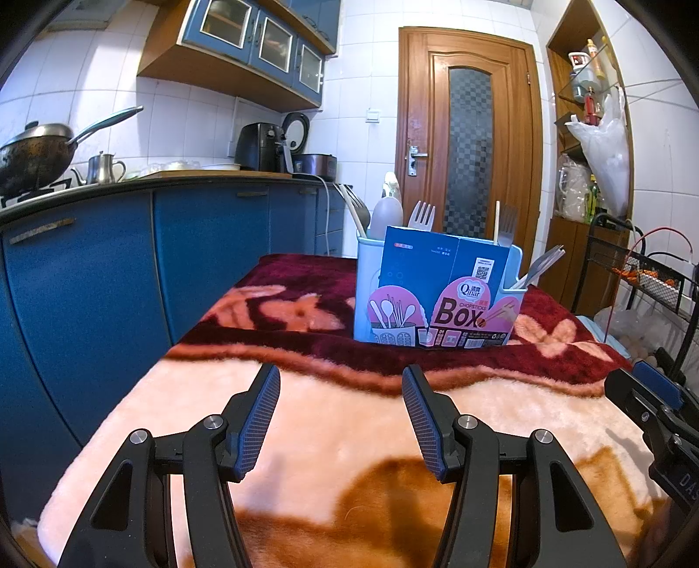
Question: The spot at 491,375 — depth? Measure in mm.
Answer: 214 mm, roughly.

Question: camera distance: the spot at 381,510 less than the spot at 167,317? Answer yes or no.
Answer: Yes

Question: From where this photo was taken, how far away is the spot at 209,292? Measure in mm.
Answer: Roughly 719 mm from the viewpoint.

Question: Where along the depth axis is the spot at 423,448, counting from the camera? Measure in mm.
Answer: Roughly 82 mm.

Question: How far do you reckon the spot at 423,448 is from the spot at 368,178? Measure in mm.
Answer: Estimated: 1610 mm.

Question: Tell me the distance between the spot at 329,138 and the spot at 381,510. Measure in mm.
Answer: About 1762 mm apart.

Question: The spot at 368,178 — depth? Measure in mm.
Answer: Its depth is about 1492 mm.

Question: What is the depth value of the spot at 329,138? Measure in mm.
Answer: Depth: 1471 mm.

